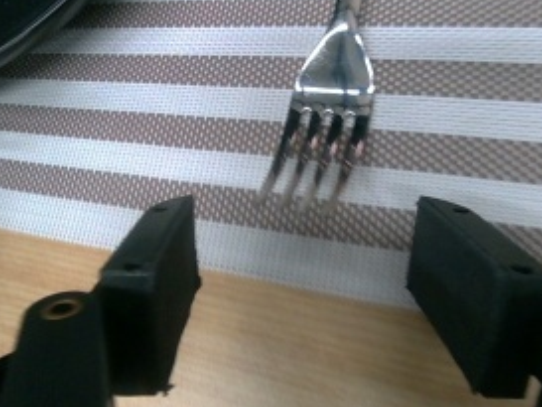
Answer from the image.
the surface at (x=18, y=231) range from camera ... 15.2 cm
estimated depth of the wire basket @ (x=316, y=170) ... Not found
